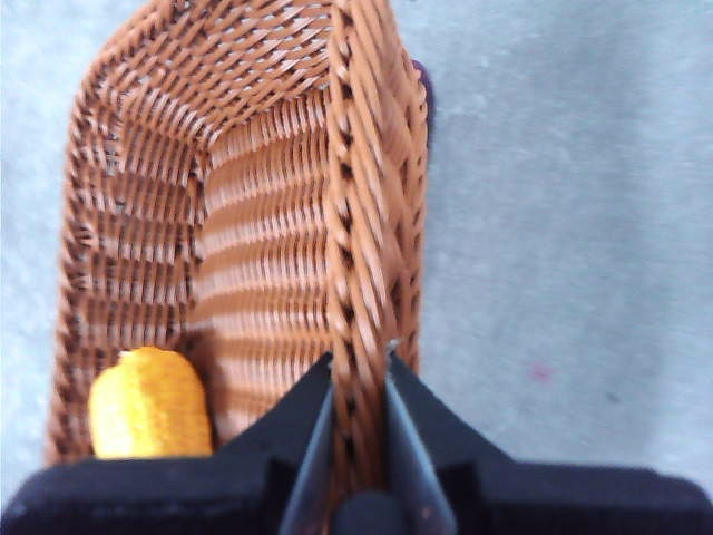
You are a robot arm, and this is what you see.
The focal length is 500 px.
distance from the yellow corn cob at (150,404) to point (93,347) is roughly 50 millimetres
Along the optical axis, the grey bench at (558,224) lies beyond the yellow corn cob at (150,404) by 100 millimetres.
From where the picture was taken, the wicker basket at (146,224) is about 250 millimetres away.
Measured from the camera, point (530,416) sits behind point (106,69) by 50 millimetres.
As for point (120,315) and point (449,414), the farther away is point (120,315).
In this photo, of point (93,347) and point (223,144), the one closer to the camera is point (93,347).
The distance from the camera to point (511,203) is 310 millimetres.
